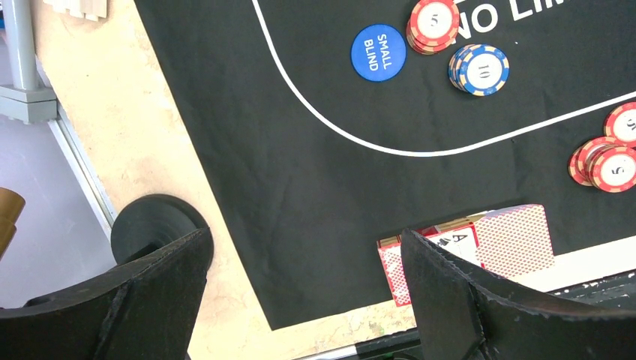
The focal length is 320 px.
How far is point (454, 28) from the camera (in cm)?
26.4
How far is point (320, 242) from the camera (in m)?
0.333
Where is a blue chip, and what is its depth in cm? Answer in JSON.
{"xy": [378, 48], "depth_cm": 28.5}
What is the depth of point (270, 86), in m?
0.305
